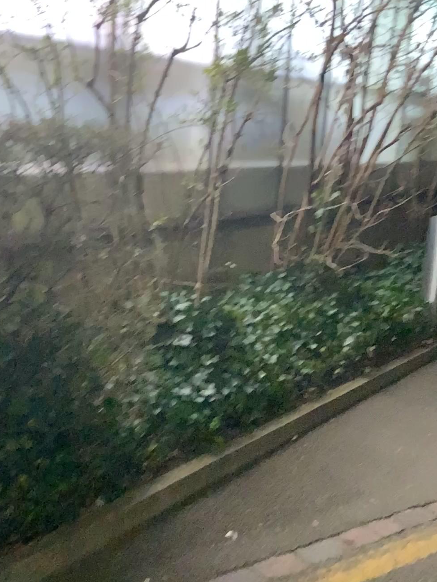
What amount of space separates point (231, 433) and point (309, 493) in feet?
1.72

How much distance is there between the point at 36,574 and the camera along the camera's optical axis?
2.37 metres

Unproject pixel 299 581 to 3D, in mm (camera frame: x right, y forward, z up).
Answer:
(284, 2484, -1022)

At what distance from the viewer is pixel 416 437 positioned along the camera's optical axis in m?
3.76

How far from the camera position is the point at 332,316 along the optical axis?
4.68 m

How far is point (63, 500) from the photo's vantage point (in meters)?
2.60

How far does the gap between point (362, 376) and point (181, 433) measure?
1581mm

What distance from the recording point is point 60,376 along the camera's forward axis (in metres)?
2.47

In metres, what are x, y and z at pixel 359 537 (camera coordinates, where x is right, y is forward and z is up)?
(0.56, 2.79, -0.97)

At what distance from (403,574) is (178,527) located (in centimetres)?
85

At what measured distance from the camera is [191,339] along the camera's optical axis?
11.9ft

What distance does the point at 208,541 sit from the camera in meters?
2.68

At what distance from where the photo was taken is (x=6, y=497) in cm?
245

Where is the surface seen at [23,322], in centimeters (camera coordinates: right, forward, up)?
(-62, 226, -10)

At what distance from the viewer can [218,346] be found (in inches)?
147
